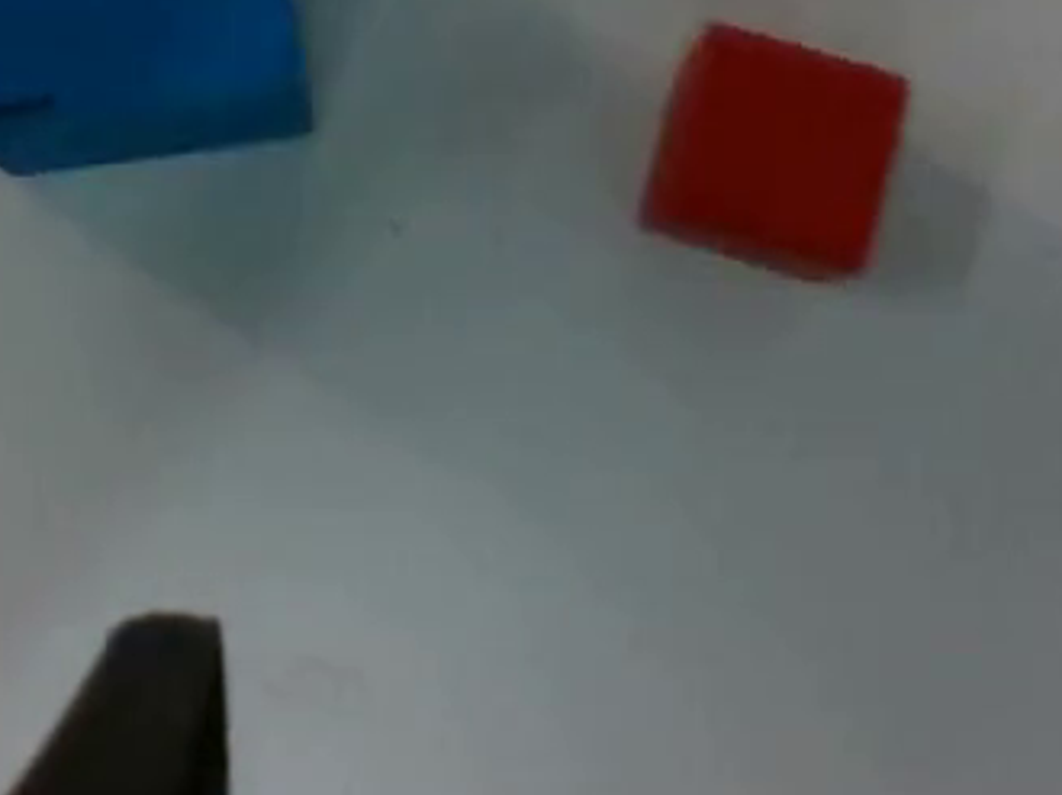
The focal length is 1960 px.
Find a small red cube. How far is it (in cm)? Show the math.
Location: (780, 133)
Edge pixels: (668, 121), (884, 183)
Size in the image = sqrt((884 - 668)^2 + (183 - 121)^2) = 225 px
Physical size ≈ 3.2 cm
Distance from the camera = focal length * physical size / size in the image = 1960 * 3.2 / 225 = 27.9 cm
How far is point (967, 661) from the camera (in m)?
0.297
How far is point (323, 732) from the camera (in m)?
0.294
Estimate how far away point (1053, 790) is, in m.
0.294
